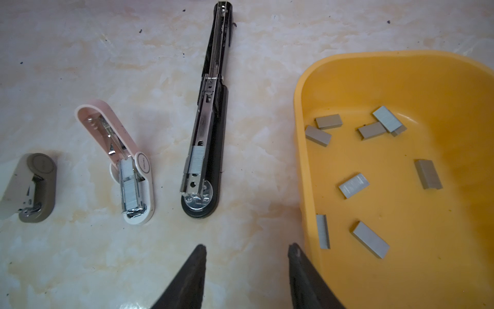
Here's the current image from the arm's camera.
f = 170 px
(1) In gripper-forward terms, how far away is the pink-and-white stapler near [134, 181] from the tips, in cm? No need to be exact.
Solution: 8 centimetres
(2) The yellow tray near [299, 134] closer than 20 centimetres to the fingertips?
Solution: yes
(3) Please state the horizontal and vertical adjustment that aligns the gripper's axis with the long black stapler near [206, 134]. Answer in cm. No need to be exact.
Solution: left: 4 centimetres, then up: 3 centimetres
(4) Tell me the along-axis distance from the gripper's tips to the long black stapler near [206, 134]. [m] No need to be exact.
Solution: 0.10 metres
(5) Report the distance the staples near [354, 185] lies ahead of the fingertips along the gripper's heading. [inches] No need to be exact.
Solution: 3 inches
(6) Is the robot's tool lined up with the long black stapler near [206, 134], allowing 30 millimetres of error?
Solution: no
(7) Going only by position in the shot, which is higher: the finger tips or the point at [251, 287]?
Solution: the finger tips
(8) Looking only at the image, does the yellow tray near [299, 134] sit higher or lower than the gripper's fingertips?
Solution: higher
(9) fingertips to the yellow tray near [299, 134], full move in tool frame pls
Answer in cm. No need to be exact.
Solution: right: 4 centimetres, then up: 4 centimetres, then forward: 6 centimetres
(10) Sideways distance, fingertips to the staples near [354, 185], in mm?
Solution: right: 105 millimetres
